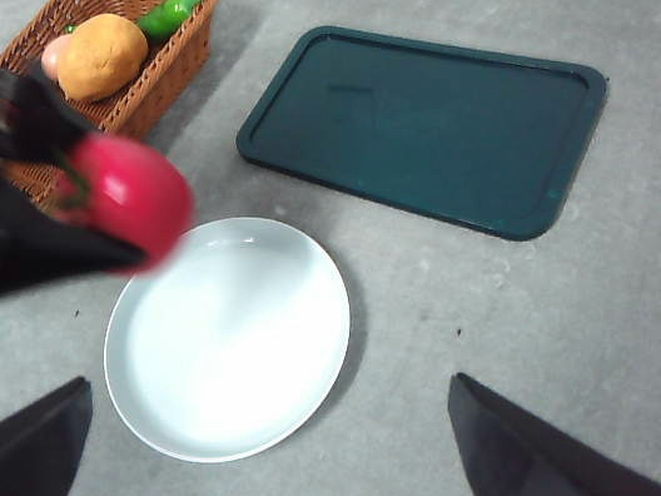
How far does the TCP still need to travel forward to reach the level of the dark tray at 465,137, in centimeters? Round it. 34 centimeters
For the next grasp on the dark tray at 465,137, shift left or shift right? right
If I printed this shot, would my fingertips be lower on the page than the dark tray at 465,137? yes
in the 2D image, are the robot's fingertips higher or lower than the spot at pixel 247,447 higher
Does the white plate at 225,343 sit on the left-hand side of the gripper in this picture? yes
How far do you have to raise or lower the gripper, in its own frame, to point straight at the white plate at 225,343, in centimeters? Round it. 14 centimeters down
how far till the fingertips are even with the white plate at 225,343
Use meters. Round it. 0.26 meters
